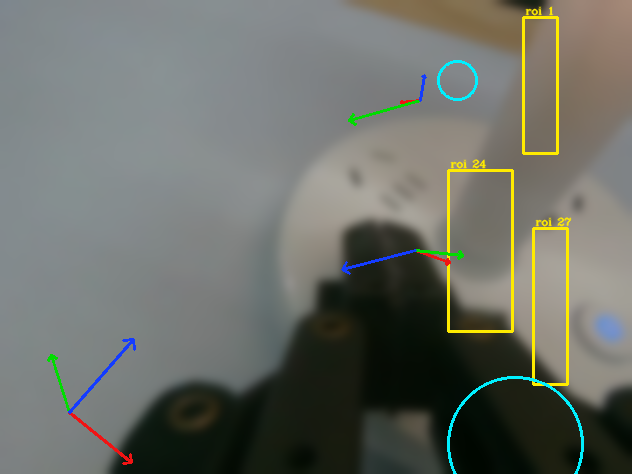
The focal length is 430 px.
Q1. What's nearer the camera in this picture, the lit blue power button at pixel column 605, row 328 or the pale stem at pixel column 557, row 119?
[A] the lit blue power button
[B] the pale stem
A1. B

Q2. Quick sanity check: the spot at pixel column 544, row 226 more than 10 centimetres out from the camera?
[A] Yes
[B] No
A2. A

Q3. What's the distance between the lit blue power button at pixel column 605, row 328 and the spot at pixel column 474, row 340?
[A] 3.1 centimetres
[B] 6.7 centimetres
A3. B

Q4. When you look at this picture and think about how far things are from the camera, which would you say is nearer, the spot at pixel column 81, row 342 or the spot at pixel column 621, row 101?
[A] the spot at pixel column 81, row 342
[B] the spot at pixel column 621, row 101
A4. B

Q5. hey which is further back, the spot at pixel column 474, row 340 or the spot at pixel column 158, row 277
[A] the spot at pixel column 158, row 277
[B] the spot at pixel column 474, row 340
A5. A

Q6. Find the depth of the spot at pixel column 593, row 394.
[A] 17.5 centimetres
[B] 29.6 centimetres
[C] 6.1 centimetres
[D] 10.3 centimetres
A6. D

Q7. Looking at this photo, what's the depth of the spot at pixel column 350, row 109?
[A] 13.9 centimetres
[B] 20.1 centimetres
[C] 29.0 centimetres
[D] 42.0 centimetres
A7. B

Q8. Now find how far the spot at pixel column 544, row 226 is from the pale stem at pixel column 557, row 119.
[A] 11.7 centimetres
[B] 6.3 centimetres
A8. B

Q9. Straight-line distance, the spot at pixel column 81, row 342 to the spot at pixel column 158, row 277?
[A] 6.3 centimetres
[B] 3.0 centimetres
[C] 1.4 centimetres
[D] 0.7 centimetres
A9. B

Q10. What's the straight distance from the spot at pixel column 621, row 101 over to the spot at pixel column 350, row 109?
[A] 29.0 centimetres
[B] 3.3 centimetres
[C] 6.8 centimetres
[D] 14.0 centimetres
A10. D

